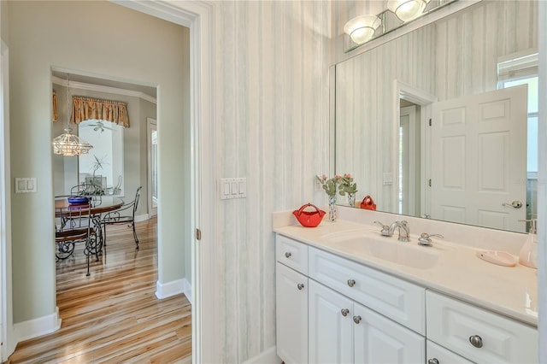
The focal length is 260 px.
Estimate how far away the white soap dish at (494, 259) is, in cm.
108.9
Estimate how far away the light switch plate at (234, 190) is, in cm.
147.4
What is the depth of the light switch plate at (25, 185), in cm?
190.7
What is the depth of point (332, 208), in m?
1.882
